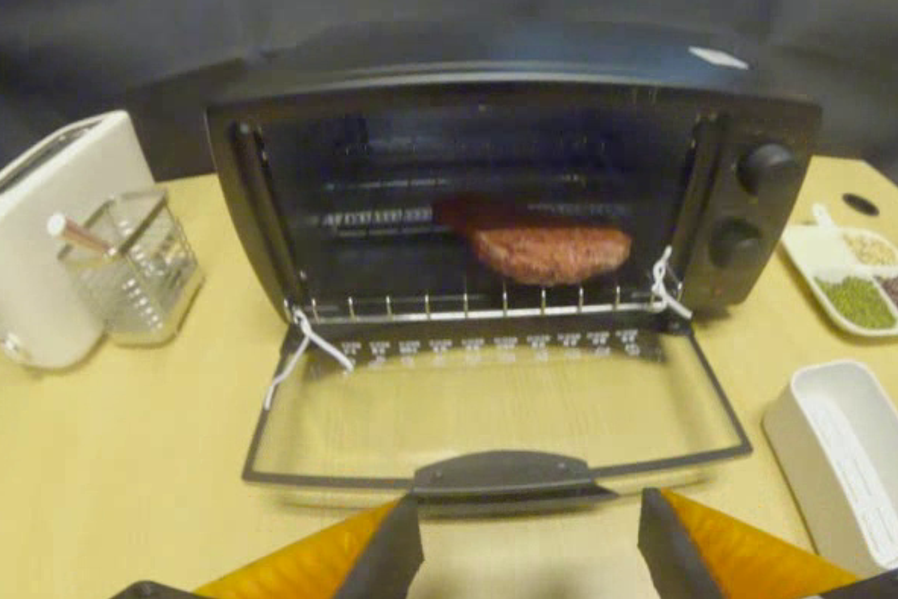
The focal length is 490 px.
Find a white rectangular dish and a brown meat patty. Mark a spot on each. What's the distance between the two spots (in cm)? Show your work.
White rectangular dish: pixel (875, 510), depth: about 21.9 cm
Brown meat patty: pixel (538, 248), depth: about 30.6 cm
Gap in the image plane: about 29.4 cm
Depth gap = 30.6 - 21.9 = 8.7 cm
Distance = sqrt(gap in the image plane^2 + depth gap^2) = sqrt(29.4^2 + 8.7^2) = 30.7 cm
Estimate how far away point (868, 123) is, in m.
0.609
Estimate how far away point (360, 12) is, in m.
0.462
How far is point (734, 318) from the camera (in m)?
0.377
